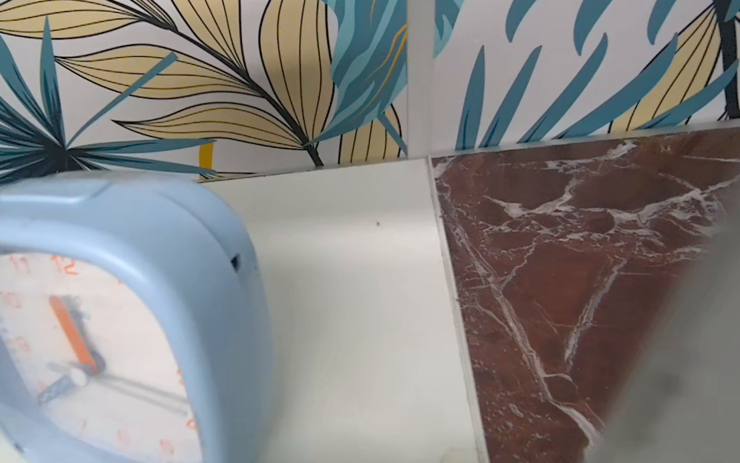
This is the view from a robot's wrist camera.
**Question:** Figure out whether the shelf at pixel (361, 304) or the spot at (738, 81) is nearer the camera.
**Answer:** The shelf at pixel (361, 304)

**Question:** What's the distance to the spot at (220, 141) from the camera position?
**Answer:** 22.4 inches

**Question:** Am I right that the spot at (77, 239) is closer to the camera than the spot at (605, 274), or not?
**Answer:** Yes

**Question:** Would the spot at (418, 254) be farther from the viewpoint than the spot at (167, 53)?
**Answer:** No

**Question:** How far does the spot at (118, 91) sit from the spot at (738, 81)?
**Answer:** 26.5 inches

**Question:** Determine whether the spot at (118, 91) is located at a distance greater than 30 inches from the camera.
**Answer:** No

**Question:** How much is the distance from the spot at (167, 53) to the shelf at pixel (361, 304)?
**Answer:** 17.7 inches

